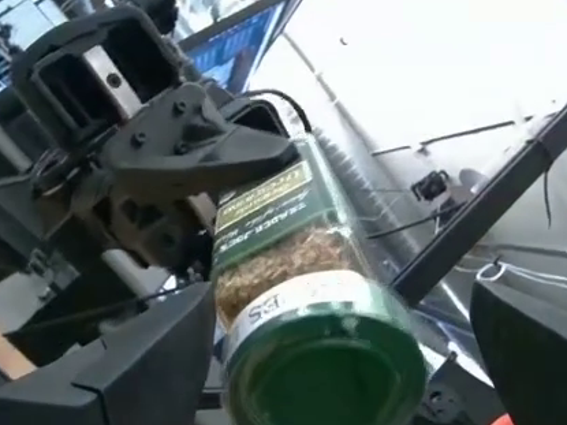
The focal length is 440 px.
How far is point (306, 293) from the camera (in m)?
0.095
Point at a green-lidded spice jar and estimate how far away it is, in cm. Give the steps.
Pixel: (325, 375)
Edge pixels: (224, 353), (372, 273)
Apparent span = sqrt((372 - 224)^2 + (353 - 273)^2) = 168 px
Real span ≈ 3.7 cm
Depth = focal length * real span / apparent span = 440 * 3.7 / 168 = 9.7 cm
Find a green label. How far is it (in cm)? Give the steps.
Pixel: (273, 209)
Edge pixels: (214, 239), (320, 182)
Apparent span = sqrt((320 - 214)^2 + (239 - 182)^2) = 120 px
Real span ≈ 3.7 cm
Depth = focal length * real span / apparent span = 440 * 3.7 / 120 = 13.6 cm
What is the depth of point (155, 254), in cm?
22.7
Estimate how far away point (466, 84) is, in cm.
311.4
